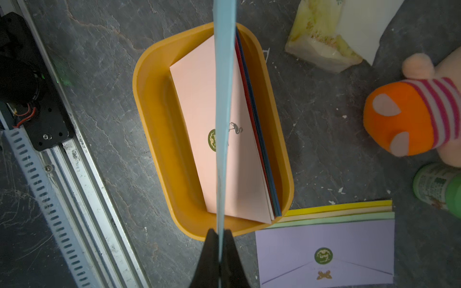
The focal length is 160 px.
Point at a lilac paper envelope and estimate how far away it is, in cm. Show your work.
Pixel: (357, 243)
Edge pixels: (257, 260), (393, 251)
Size in pixels = sqrt((393 - 257)^2 + (260 - 251)^2) = 136 px
True size: about 22.7 cm
Distance = focal length * true size / size in pixels = 160 * 22.7 / 136 = 26.7 cm
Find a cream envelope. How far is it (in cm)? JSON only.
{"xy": [194, 70], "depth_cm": 20.8}
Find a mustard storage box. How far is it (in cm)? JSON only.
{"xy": [156, 97], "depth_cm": 24.6}
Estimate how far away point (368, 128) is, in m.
0.225
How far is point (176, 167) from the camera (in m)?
0.249
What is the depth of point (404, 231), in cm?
26.8
